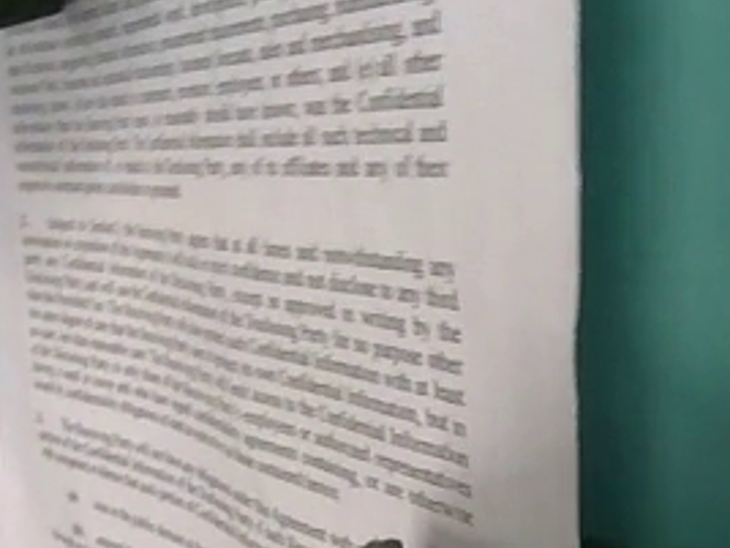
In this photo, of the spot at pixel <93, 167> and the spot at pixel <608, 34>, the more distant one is the spot at pixel <93, 167>.
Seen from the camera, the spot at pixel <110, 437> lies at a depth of 251mm.
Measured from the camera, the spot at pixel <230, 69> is 199mm away.
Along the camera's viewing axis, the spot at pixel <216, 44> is 202mm out.
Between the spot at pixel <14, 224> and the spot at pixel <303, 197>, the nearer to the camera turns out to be the spot at pixel <303, 197>.
